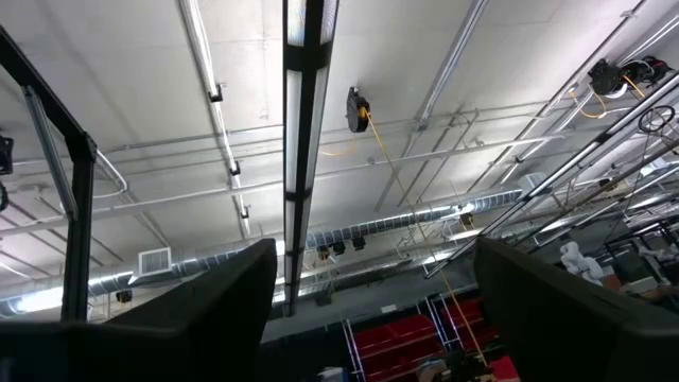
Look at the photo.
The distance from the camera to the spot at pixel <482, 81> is 2.73m.
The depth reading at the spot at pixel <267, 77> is 2.21m.
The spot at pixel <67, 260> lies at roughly 0.74m from the camera.
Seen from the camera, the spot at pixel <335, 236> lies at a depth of 4.18m.
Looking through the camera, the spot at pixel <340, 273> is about 4.69m away.
